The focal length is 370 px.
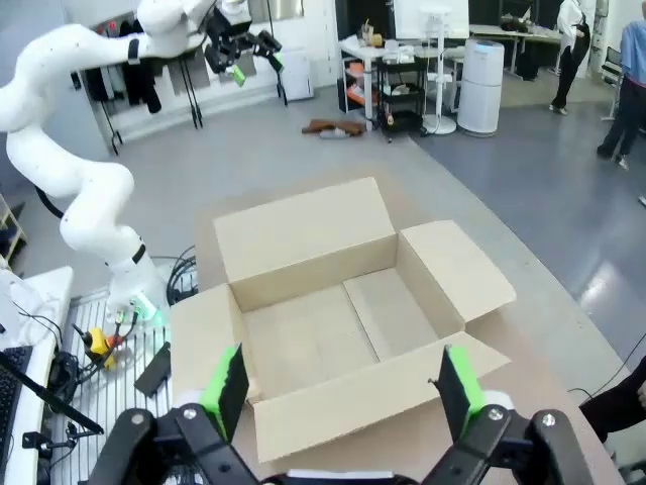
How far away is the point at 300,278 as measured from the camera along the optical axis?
0.710 metres

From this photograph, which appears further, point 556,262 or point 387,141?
point 387,141

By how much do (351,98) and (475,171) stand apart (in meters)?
1.432

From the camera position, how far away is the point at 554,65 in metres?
4.681

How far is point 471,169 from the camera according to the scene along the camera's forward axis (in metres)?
2.665

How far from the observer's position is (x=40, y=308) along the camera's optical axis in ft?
2.889

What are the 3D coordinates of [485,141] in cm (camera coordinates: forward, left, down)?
(299.3, -148.3, -99.9)

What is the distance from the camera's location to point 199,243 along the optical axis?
35.81 inches

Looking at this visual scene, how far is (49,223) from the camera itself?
2722 millimetres

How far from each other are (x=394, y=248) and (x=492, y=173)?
229.8cm

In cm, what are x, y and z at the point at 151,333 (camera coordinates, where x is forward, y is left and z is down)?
(88.1, 46.5, 22.5)

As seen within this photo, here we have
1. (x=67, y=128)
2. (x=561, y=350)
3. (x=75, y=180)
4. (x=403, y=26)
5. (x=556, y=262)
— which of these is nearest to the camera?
(x=75, y=180)

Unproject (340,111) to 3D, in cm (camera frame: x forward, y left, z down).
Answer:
(362.6, -17.7, -146.9)

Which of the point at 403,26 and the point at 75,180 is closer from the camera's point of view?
the point at 75,180

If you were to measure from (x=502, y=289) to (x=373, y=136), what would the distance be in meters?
2.814

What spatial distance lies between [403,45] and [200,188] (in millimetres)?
2177

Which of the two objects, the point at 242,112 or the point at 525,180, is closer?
the point at 525,180

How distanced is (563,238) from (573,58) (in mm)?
2572

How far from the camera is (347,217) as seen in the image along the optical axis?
707 millimetres

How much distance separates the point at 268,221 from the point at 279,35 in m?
3.881

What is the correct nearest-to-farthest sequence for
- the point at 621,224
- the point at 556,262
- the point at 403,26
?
the point at 556,262 → the point at 621,224 → the point at 403,26

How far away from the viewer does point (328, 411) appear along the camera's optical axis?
0.434 meters

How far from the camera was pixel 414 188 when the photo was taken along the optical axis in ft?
8.214
